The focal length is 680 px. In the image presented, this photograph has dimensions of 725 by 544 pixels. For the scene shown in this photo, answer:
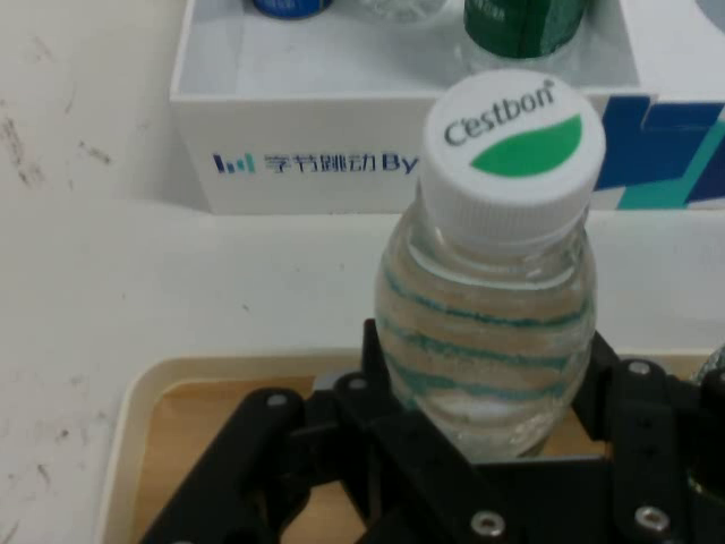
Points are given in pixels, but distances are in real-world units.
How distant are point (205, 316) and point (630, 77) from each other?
0.218m

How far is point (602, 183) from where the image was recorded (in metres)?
0.334

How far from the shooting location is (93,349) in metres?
0.319

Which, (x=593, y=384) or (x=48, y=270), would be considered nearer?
(x=593, y=384)

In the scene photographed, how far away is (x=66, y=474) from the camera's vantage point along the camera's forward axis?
0.956 feet

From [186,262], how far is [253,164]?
62 millimetres

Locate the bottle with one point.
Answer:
[489,307]

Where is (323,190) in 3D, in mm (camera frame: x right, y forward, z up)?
(-20, 338, 40)

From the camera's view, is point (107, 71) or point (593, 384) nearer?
point (593, 384)

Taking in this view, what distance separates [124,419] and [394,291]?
17.9cm

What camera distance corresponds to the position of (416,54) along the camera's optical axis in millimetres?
399

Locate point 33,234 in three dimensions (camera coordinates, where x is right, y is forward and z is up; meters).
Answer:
(-0.167, 0.350, 0.019)

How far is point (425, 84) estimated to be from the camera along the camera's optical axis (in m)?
0.387

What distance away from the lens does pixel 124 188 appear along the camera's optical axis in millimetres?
363

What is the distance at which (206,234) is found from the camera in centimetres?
34.9

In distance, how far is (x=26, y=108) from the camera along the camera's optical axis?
391 mm

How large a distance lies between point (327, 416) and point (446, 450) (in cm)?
3.9

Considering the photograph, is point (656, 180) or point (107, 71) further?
point (107, 71)
